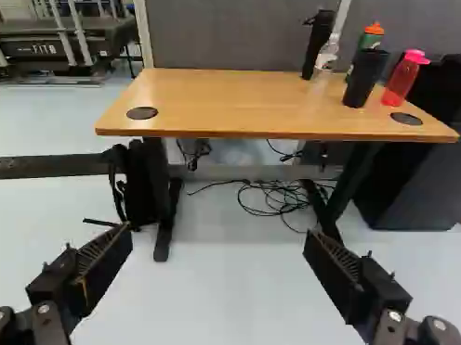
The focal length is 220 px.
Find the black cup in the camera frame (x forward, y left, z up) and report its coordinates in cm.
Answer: 64.6, -45.0, 34.9
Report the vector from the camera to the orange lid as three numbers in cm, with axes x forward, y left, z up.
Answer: 80.0, -58.2, 56.1
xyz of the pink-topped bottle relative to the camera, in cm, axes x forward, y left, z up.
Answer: 69.8, -60.3, 34.0
